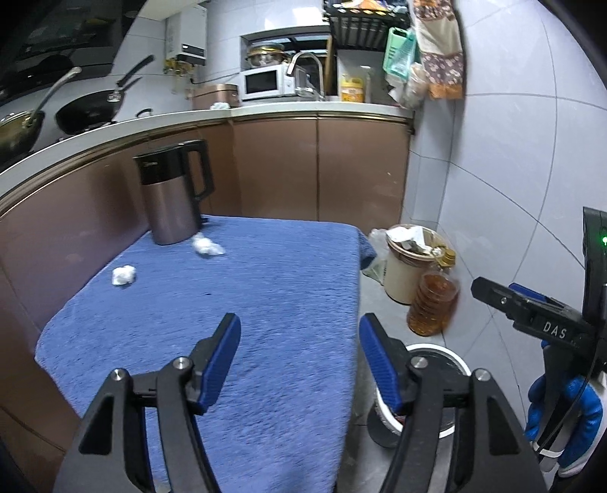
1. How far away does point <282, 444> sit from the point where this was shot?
Maybe 6.9 in.
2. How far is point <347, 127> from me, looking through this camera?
About 38.1 in from the camera.
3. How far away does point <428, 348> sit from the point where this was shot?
The camera is 18.7 in from point <428, 348>.
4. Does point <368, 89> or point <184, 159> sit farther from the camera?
point <368, 89>
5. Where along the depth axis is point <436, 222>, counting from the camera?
37.8 in or so.
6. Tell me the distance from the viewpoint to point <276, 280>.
Roughly 15.9 in from the viewpoint.
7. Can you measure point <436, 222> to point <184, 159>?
41.0 in or so.
